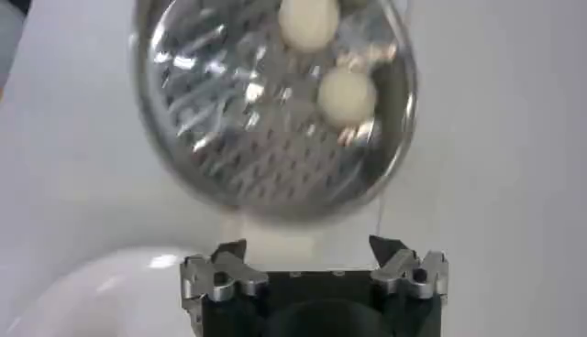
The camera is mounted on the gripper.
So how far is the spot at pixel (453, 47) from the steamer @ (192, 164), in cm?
55.7 centimetres.

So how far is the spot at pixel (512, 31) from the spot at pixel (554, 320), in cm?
64.3 centimetres.

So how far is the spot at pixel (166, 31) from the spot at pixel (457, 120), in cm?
53.7 centimetres.

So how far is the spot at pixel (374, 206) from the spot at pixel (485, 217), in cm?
23.0 centimetres.

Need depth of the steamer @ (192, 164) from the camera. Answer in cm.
30.5 centimetres.

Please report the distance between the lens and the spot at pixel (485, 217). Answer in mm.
593 millimetres.

